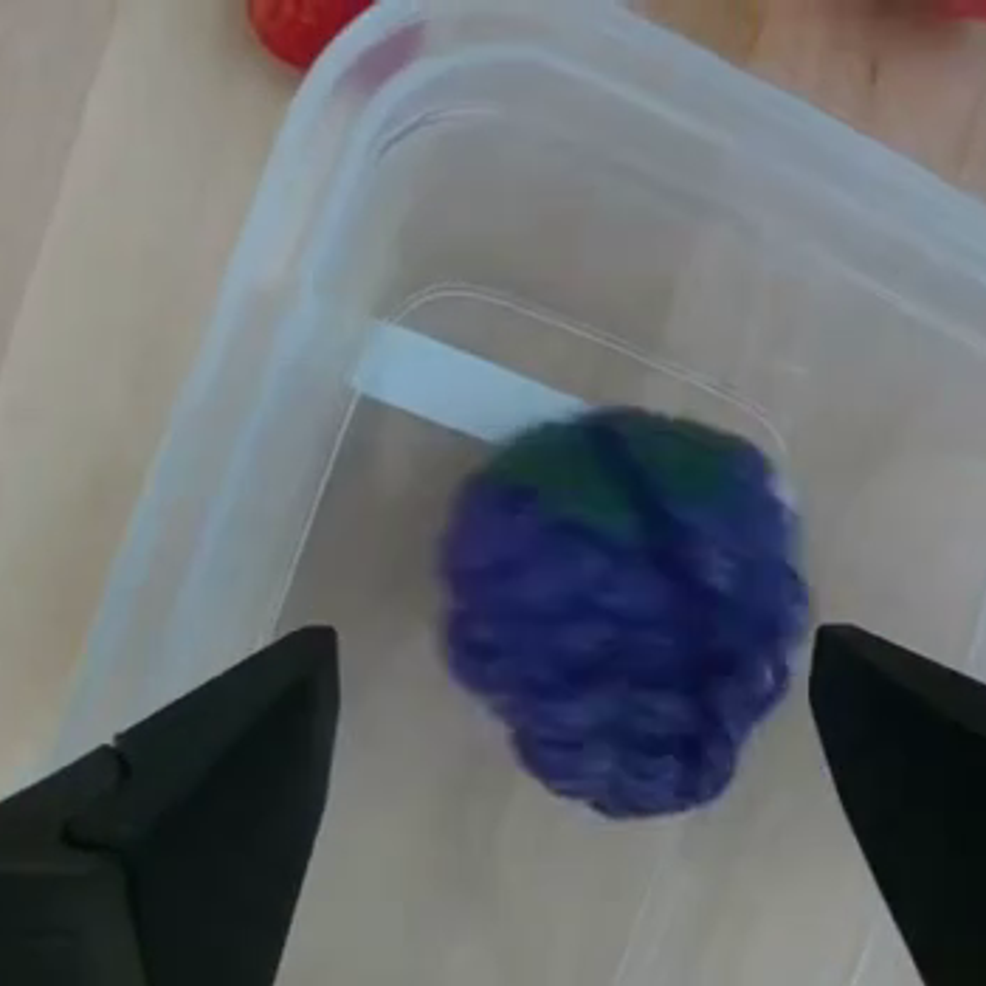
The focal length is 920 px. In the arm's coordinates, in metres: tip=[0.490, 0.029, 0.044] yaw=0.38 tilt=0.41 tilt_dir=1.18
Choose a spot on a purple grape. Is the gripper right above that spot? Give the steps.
Purple grape: at (621, 609)
Spot straight below the gripper: (552, 657)
Offset right in the image ≈ 0.008 m
Offset up in the image ≈ 0.007 m
Image right, in the arm's axes = (cos(yaw), sin(yaw)) = (cos(0.38), sin(0.38)) = (0.929, 0.371)
Image up, in the arm's axes = (-sin(yaw), cos(yaw)) = (-0.371, 0.929)
Move = offset right × image right + offset up × image up = 0.008 × (0.929, 0.371) + 0.007 × (-0.371, 0.929) = (0.005, 0.009) m
Goal = tip + move = (0.490, 0.029) + (0.005, 0.009) = (0.495, 0.038) m
Distance to move = √(0.005² + 0.009²) = 0.010 m
Lined up (within 0.02 m)? 0.010 < 0.02, so yes
